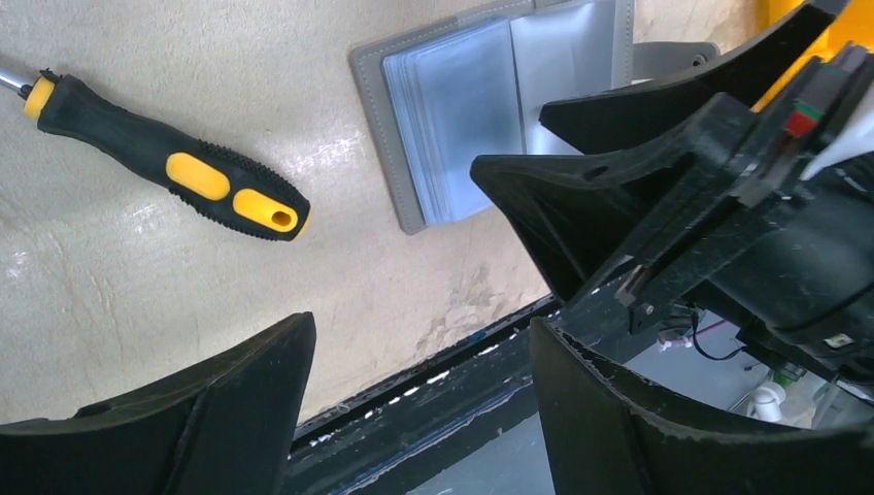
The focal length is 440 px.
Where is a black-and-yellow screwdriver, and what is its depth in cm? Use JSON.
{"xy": [238, 193], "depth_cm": 17.6}
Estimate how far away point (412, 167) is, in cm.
23.3
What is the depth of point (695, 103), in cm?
17.4
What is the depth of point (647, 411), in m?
0.073
